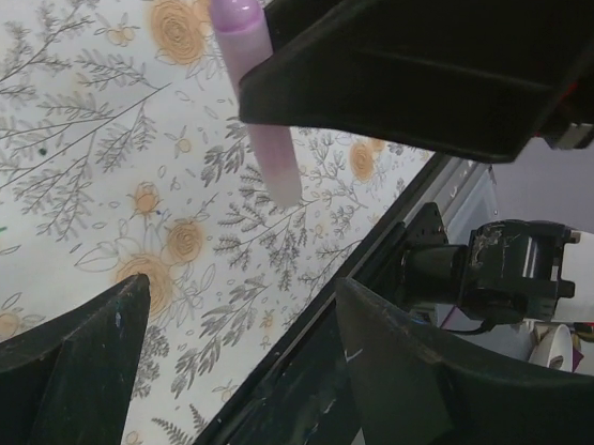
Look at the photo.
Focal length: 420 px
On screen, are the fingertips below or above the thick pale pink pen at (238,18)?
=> below
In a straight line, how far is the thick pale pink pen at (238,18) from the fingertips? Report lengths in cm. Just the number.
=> 8.5
